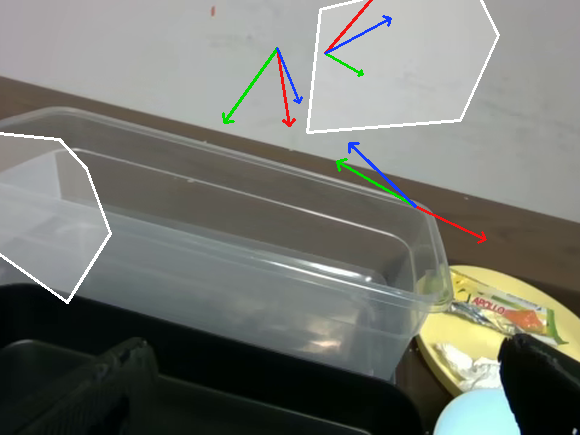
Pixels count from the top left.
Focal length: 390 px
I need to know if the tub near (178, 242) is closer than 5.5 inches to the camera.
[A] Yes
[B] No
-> B
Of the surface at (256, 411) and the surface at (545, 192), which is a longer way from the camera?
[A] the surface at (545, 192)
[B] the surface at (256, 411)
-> A
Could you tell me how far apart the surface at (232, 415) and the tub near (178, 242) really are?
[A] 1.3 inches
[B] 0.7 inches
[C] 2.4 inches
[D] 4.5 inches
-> D
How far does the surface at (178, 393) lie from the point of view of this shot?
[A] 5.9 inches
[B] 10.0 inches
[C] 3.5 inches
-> B
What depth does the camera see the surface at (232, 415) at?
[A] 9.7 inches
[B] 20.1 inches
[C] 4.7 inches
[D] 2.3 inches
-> A
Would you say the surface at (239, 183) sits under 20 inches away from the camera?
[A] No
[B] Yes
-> B
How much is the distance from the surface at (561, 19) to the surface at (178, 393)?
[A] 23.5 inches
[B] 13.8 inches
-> A
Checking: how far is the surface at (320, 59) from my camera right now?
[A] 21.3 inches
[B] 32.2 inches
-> A
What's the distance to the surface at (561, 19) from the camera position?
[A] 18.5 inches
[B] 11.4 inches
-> A
